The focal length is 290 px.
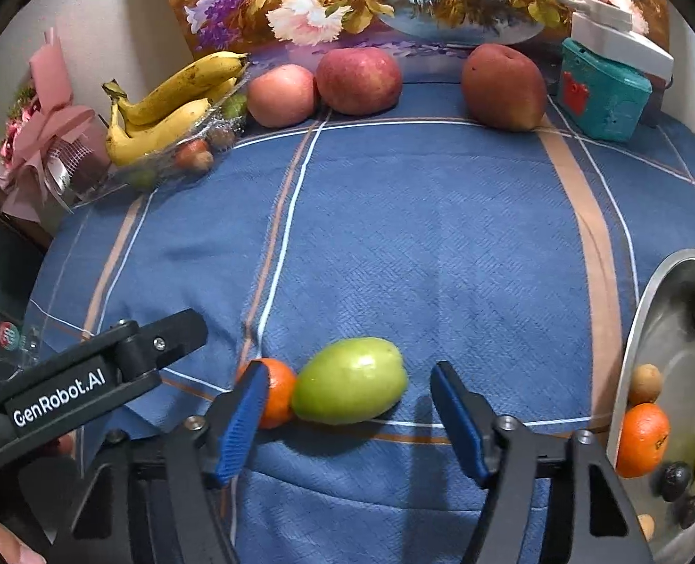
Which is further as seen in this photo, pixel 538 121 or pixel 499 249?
pixel 538 121

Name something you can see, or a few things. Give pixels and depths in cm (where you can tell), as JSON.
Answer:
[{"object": "kiwi-like brown fruit", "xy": [645, 383]}, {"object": "small orange", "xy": [276, 398], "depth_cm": 12.1}, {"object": "white plug block", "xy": [618, 37]}, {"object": "steel bowl", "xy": [651, 306]}, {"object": "blue checked tablecloth", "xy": [420, 230], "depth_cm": 16.5}]

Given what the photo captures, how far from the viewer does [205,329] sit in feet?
0.41

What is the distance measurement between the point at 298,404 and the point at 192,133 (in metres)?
0.24

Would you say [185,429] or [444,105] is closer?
[185,429]

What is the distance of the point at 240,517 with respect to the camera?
116mm

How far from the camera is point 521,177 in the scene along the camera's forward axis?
0.16m

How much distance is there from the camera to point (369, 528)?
104 millimetres

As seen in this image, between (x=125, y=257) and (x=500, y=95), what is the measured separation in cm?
37.4

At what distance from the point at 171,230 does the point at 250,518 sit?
0.24 m

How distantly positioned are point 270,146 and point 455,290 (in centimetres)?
20.7

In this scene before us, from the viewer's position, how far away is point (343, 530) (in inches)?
4.17

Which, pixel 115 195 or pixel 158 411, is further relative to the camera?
pixel 115 195

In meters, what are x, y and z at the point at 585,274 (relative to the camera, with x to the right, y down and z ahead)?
(0.138, -0.006, 0.126)

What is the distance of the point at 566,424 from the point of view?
0.332ft

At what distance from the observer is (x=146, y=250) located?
9.04 inches

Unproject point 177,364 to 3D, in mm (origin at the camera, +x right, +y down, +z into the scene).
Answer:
(-118, 56, 169)

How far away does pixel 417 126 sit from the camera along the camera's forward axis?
21.0 centimetres
